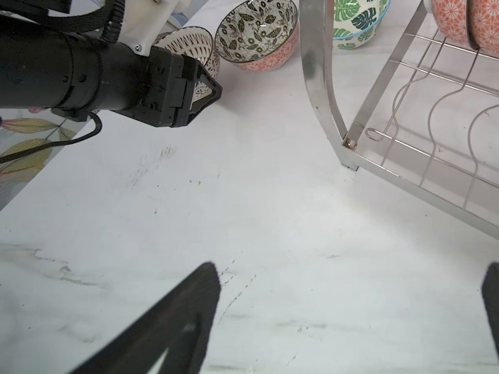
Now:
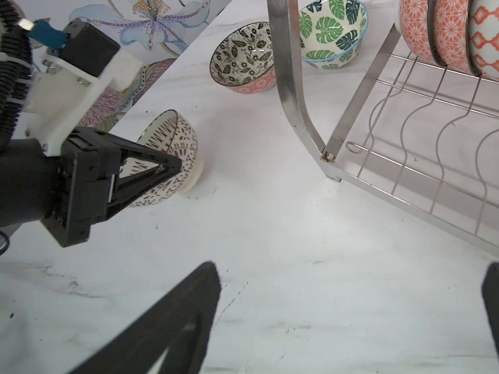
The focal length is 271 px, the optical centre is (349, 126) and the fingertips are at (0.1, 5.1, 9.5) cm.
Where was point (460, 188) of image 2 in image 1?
[496, 184]
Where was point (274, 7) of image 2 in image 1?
out of view
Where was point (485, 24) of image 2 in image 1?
out of view
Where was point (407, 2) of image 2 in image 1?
out of view
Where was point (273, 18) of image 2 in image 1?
out of view
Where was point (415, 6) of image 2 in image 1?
out of view
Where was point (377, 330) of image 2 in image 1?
[398, 333]
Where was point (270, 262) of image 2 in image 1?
[280, 254]
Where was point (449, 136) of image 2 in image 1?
[482, 126]
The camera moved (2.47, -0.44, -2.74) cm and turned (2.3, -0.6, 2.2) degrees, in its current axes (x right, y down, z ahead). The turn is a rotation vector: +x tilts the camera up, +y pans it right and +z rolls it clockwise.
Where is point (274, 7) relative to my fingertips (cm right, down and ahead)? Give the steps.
Same point in image 1: out of view, so can't triangulate
Depth by eye: about 17.9 cm
Right of the camera: about -5.0 cm
Down from the camera: about -7.3 cm
Offset = (right, down, depth) - fingertips = (-5.0, -7.3, 17.9) - (0.1, 5.1, 9.5) = (-5.1, -12.4, 8.4) cm
Between the fingers? no
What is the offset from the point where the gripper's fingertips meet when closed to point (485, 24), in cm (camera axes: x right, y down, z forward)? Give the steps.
Same point in image 1: out of view, so can't triangulate
Depth by eye: about 24.3 cm
Right of the camera: about 12.3 cm
Down from the camera: about -8.5 cm
Offset = (right, down, depth) - fingertips = (12.3, -8.5, 24.3) - (0.1, 5.1, 9.5) = (12.2, -13.6, 14.8) cm
Between the fingers? no
